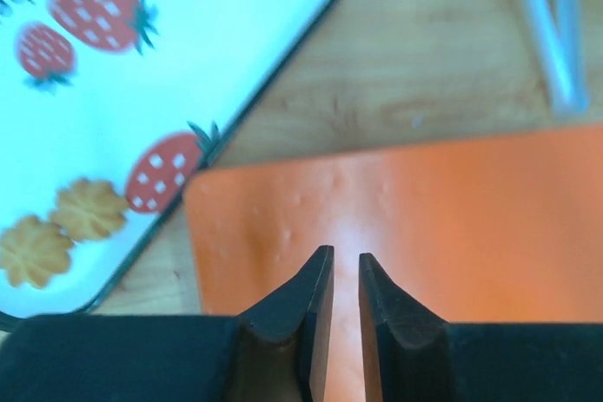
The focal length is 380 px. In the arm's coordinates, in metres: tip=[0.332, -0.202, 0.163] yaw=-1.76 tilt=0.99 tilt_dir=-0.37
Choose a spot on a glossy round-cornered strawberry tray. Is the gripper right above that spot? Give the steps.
Glossy round-cornered strawberry tray: pixel (110, 103)
Where the gripper would land: (297, 251)
Offset right in the image ~ -0.132 m
Offset up in the image ~ 0.098 m
Image right, in the arm's axes = (cos(yaw), sin(yaw)) = (cos(-1.76), sin(-1.76)) = (-0.188, -0.982)
Image up, in the arm's axes = (-sin(yaw), cos(yaw)) = (0.982, -0.188)
Move = offset right * image right + offset up * image up = -0.132 * (-0.188, -0.982) + 0.098 * (0.982, -0.188) = (0.121, 0.111) m
Target = tip + move = (0.332, -0.202) + (0.121, 0.111) = (0.453, -0.091) m
Length of the move = sqrt(0.121**2 + 0.111**2) = 0.164 m
Lined up (within 0.02 m)? 0.164 >= 0.02, so no
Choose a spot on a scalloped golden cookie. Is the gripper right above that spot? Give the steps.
Scalloped golden cookie: pixel (89, 206)
Where the gripper would land: (297, 251)
Offset right in the image ~ -0.141 m
Offset up in the image ~ 0.027 m
Image right, in the arm's axes = (cos(yaw), sin(yaw)) = (cos(-1.76), sin(-1.76)) = (-0.188, -0.982)
Image up, in the arm's axes = (-sin(yaw), cos(yaw)) = (0.982, -0.188)
Move = offset right * image right + offset up * image up = -0.141 * (-0.188, -0.982) + 0.027 * (0.982, -0.188) = (0.053, 0.133) m
Target = tip + move = (0.332, -0.202) + (0.053, 0.133) = (0.385, -0.069) m
Length of the move = sqrt(0.053**2 + 0.133**2) = 0.143 m
Lined up (within 0.02 m)? 0.143 >= 0.02, so no
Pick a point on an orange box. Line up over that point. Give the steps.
Orange box: pixel (487, 217)
Where the gripper would land: (297, 251)
Offset right in the image ~ 0.119 m
Offset up in the image ~ 0.027 m
Image right, in the arm's axes = (cos(yaw), sin(yaw)) = (cos(-1.76), sin(-1.76)) = (-0.188, -0.982)
Image up, in the arm's axes = (-sin(yaw), cos(yaw)) = (0.982, -0.188)
Move = offset right * image right + offset up * image up = 0.119 * (-0.188, -0.982) + 0.027 * (0.982, -0.188) = (0.004, -0.122) m
Target = tip + move = (0.332, -0.202) + (0.004, -0.122) = (0.336, -0.324) m
Length of the move = sqrt(0.004**2 + (-0.122)**2) = 0.122 m
Lined up to begin with (within 0.02 m)? 0.122 >= 0.02, so no
